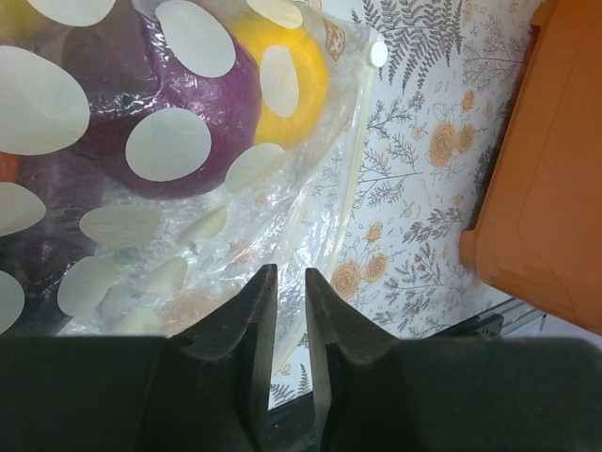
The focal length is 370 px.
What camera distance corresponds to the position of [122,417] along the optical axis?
0.097ft

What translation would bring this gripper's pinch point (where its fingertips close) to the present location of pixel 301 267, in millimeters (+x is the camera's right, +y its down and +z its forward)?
(8, 13, 153)

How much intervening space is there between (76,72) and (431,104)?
1.028 ft

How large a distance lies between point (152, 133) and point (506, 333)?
2.220 ft

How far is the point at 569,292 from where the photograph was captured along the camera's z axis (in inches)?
13.31

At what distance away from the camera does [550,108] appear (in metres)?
0.367

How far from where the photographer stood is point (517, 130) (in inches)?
15.48

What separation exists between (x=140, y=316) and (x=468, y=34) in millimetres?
375

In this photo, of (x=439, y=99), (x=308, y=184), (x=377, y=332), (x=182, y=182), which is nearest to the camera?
(x=377, y=332)

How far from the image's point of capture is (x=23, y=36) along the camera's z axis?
97 mm

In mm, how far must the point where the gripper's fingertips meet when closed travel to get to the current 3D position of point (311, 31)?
115

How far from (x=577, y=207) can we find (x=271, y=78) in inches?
13.16

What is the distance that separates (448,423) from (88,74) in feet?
0.395

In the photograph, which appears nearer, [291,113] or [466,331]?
[291,113]

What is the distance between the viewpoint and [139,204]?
147 mm

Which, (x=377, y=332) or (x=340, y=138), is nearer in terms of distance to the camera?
(x=377, y=332)

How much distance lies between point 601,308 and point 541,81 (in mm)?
230

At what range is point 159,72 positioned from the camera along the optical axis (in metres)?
0.114

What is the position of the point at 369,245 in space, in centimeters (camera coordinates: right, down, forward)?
(7.0, 1.5, 34.4)

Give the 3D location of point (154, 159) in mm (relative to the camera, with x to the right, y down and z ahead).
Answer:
(-48, -24, 127)

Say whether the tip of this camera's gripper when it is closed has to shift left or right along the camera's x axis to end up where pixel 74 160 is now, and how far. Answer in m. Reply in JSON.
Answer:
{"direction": "left", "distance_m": 0.067}

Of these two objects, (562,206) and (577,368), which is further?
(562,206)

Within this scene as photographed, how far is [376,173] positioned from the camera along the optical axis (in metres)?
0.324

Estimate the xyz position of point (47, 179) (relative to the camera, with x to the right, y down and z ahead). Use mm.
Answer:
(-78, -16, 116)

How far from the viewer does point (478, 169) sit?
16.56 inches

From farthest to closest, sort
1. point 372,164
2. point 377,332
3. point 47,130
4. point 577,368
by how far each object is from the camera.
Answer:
point 372,164 > point 47,130 > point 377,332 > point 577,368

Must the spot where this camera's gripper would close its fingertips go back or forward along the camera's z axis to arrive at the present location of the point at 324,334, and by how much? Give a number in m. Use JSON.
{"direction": "back", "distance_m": 0.069}
